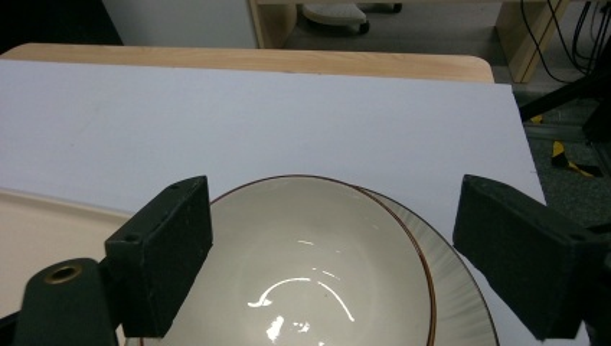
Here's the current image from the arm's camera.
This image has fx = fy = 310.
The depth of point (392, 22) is 168 cm.
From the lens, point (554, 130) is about 125 cm away.
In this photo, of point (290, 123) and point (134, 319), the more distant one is point (290, 123).
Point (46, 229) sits 24 cm from the camera.
